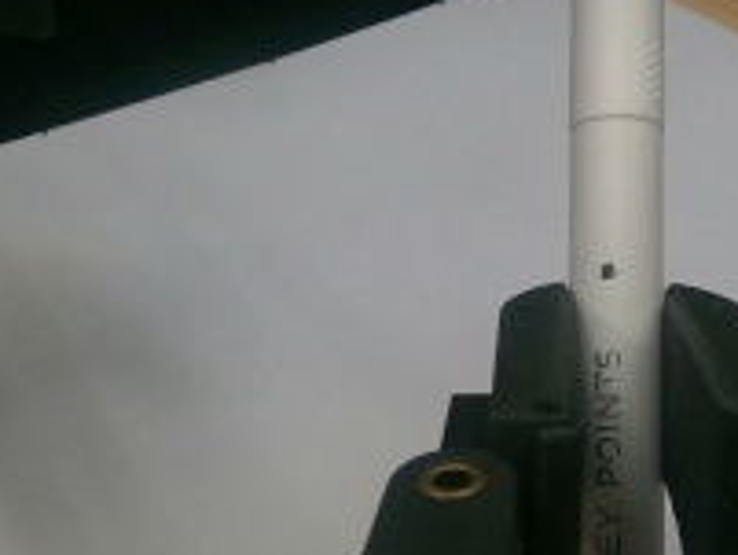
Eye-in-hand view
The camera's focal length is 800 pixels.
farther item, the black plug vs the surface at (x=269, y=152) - Not visible.
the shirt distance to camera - No shirt in view.
distance camera to the white pen - 8.8 centimetres.
